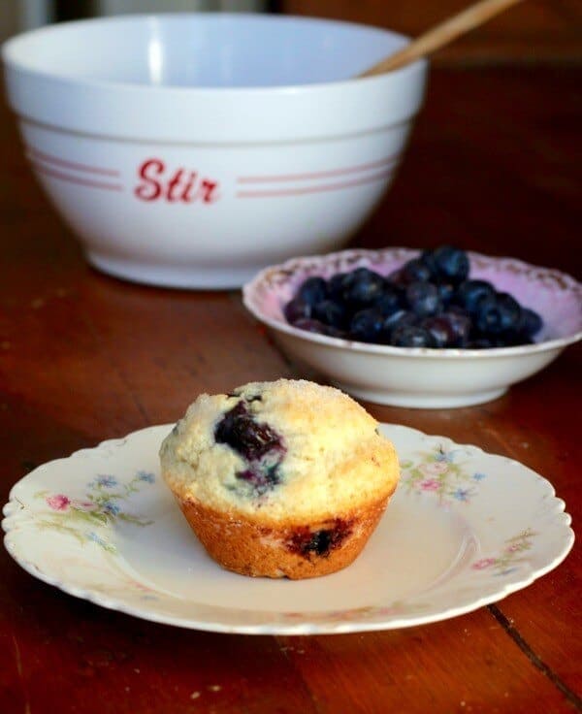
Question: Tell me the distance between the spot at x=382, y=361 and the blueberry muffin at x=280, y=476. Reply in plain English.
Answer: About 16.4 centimetres apart.

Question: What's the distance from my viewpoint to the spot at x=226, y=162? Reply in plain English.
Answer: It's about 88.2 centimetres away.

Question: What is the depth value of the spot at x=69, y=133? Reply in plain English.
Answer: Maybe 89.1 centimetres.

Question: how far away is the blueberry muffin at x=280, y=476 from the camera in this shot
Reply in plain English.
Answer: Maybe 60.7 centimetres.

